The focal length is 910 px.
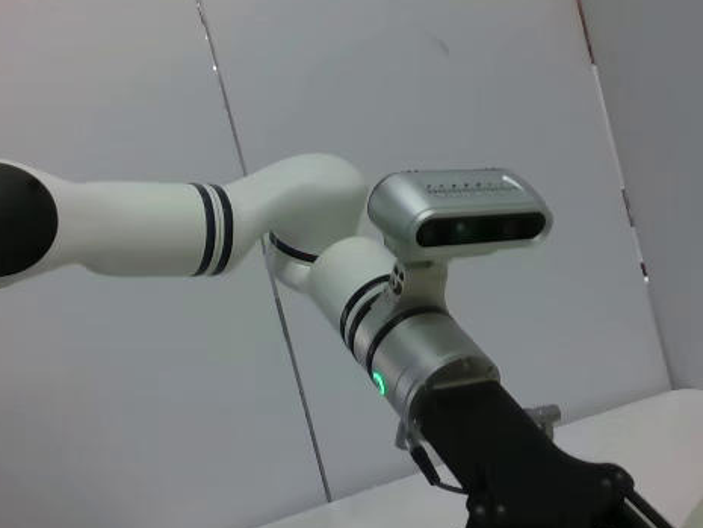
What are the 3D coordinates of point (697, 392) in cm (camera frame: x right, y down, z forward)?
(37.8, 14.0, 100.5)

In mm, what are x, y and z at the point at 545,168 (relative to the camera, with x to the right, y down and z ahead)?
(215, -106, 1013)

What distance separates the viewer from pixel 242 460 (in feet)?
3.052

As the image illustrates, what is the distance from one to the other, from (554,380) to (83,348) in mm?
503

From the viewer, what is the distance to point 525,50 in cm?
100.3

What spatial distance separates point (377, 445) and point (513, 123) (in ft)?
1.242

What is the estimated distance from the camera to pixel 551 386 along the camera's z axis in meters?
1.020

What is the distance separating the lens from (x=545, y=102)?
101.1 centimetres

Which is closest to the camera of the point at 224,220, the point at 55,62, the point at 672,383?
the point at 224,220

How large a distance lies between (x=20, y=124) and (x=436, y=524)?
52.4cm

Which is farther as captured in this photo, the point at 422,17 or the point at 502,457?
the point at 422,17

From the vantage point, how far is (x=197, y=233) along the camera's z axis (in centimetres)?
55.0

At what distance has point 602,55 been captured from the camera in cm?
101.1

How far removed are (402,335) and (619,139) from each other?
599 millimetres

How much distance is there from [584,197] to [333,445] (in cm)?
39.2

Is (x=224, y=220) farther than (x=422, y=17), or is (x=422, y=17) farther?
(x=422, y=17)

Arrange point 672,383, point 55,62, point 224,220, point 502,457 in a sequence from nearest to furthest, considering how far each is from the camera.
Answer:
point 502,457
point 224,220
point 55,62
point 672,383

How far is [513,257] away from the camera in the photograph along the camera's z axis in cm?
100.7

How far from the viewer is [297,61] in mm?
932

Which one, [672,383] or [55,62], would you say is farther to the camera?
[672,383]

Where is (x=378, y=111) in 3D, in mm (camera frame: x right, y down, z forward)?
(29, -161, 959)

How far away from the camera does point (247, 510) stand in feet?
3.055

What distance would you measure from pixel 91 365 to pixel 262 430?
0.593 ft
